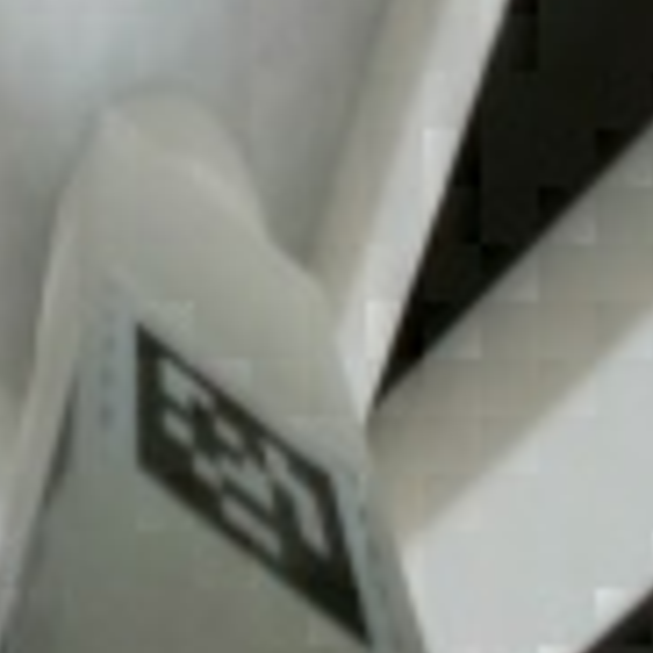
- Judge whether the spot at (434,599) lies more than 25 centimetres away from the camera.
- no
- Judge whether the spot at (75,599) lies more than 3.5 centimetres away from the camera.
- yes
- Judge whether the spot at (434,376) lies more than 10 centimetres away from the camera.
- yes
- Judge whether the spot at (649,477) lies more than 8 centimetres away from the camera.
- yes
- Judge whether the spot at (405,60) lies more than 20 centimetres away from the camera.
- no
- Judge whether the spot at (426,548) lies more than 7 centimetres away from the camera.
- yes
